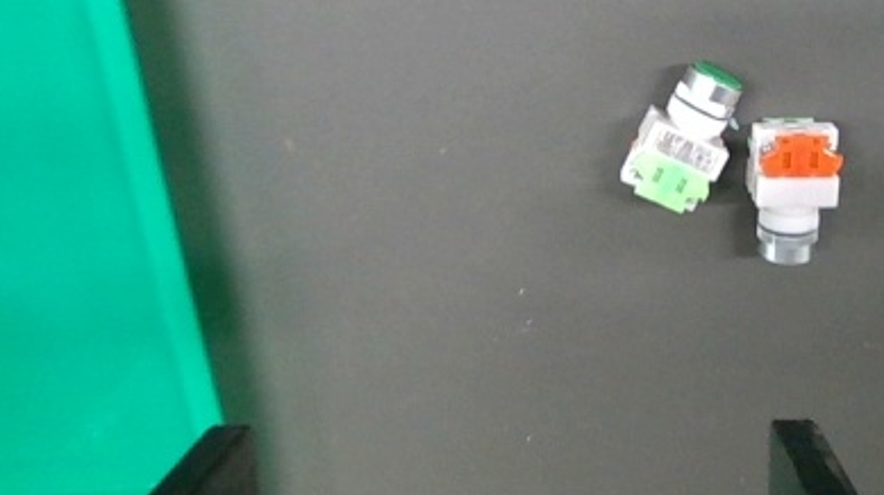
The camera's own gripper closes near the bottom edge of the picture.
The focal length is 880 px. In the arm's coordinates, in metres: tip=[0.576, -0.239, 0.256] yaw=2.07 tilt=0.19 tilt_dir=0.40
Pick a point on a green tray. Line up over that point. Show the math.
Green tray: at (28, 382)
Going straight down, the gripper lands at: (560, 128)
Offset right in the picture ≈ -0.282 m
Offset up in the picture ≈ -0.135 m
Picture right, in the arm's axes = (cos(yaw), sin(yaw)) = (cos(2.07), sin(2.07)) = (-0.479, 0.878)
Picture up, in the arm's axes = (-sin(yaw), cos(yaw)) = (-0.878, -0.479)
Move = offset right · picture right + offset up · picture up = -0.282 · (-0.479, 0.878) + (-0.135) · (-0.878, -0.479) = (0.254, -0.183) m
Target = tip + move = (0.576, -0.239) + (0.254, -0.183) = (0.830, -0.422) m
Length of the move = √(0.254² + (-0.183)²) = 0.313 m
Already lined up (within 0.02 m)? 0.313 ≥ 0.02, so no
